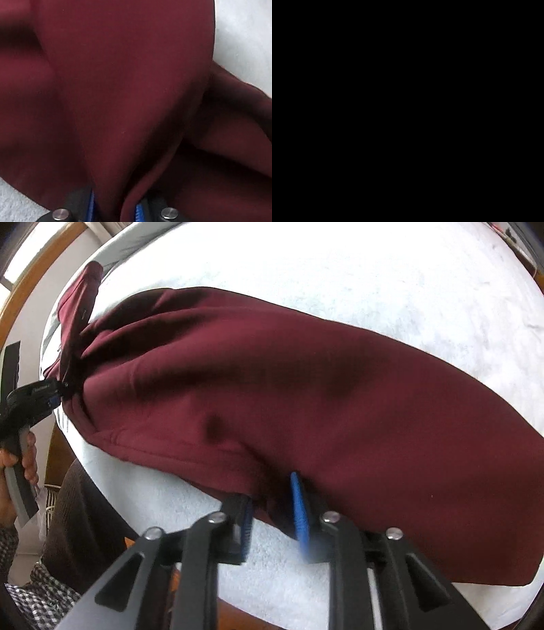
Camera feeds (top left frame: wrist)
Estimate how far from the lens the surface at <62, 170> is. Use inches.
I'd estimate 4.3 inches.
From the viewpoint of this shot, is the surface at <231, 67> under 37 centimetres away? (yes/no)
yes
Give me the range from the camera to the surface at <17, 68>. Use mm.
Roughly 119 millimetres from the viewpoint.
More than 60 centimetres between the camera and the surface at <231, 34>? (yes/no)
no
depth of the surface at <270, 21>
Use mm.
That's 325 millimetres.
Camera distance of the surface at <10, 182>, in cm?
The depth is 10.3 centimetres.
